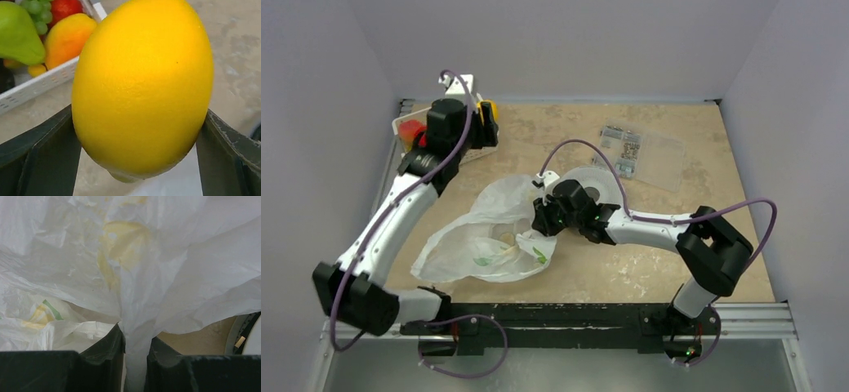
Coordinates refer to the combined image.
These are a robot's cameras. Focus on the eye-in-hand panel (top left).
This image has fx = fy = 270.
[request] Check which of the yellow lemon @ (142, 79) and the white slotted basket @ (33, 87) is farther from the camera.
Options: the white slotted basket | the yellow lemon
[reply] the white slotted basket
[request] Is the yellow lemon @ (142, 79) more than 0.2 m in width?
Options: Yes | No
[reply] No
